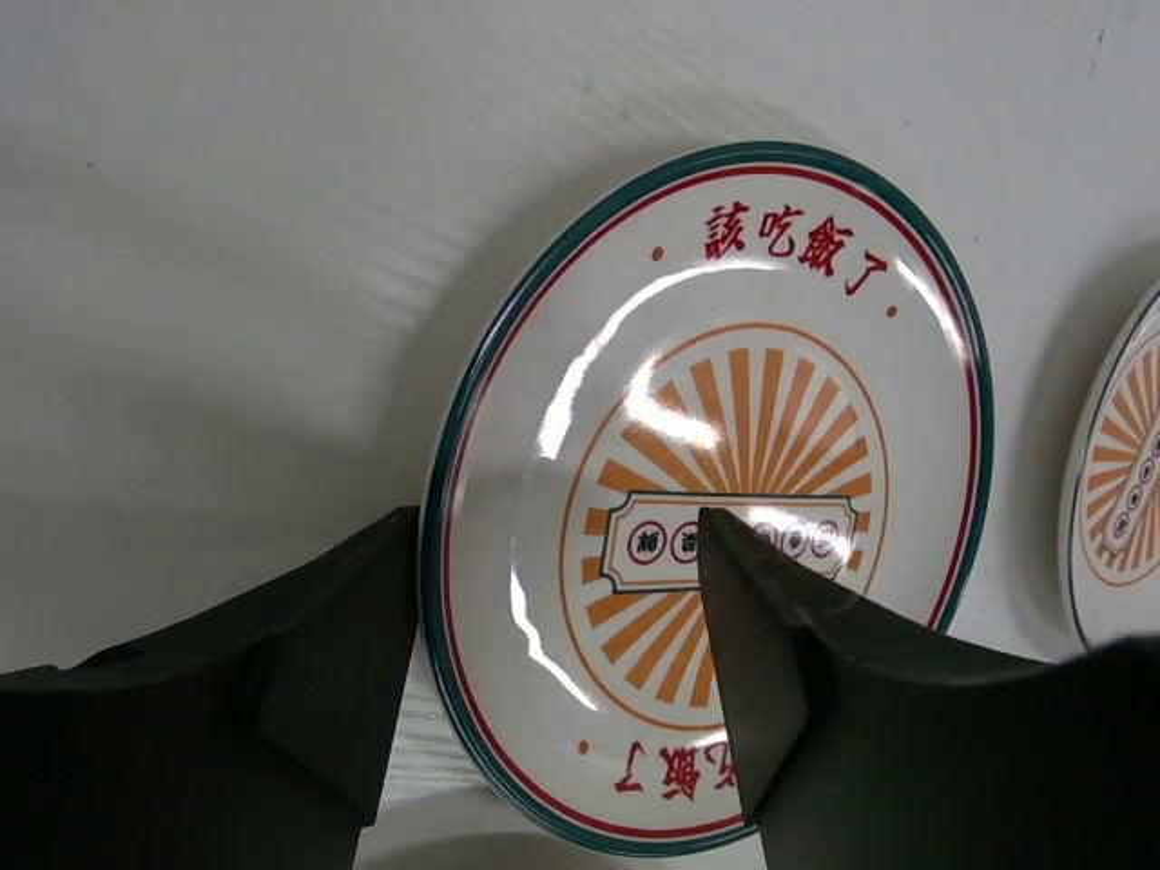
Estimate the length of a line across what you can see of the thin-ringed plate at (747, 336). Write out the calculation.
Real size ~ 17.6 cm
Edge pixels: (459, 732), (940, 238)
Size in pixels = sqrt((940 - 459)**2 + (732 - 238)**2) = 689 px
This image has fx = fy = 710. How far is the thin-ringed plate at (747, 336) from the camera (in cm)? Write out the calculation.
Depth = focal length * real size / size in pixels = 710 * 17.6 / 689 = 18.1 cm
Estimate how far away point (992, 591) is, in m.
0.263
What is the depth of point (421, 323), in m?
0.144
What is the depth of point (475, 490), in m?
0.153
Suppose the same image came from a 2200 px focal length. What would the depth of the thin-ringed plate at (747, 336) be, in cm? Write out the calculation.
Depth = focal length * real size / size in pixels = 2200 * 17.6 / 689 = 56.2 cm
